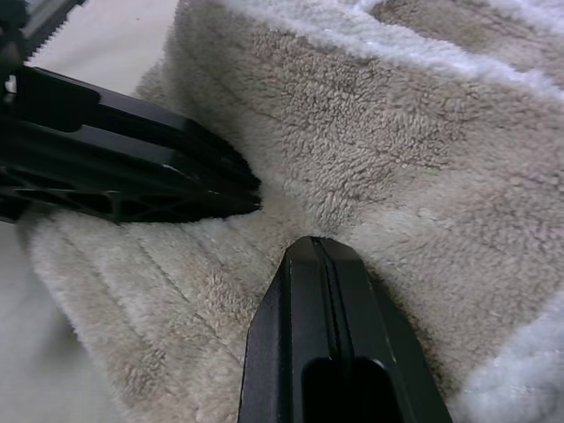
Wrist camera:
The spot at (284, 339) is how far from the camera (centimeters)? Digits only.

6.0

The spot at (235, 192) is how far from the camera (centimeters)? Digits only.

9.8

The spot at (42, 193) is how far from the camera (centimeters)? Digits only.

9.6

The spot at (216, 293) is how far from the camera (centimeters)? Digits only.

8.9

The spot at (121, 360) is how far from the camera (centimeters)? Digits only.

7.9

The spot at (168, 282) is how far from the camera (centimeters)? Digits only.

9.0

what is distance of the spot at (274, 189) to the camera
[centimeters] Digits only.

10.1

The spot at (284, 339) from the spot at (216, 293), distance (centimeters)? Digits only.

3.3

